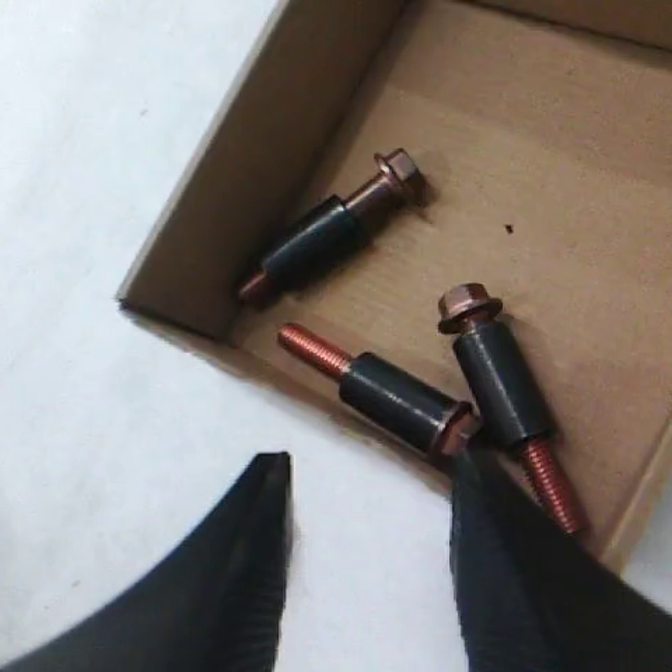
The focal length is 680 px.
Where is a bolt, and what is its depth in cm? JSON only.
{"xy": [510, 399], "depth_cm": 18.8}
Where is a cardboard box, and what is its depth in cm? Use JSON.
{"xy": [644, 171], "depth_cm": 20.4}
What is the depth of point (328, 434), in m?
0.220
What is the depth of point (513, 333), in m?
0.207
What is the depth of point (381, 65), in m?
0.242
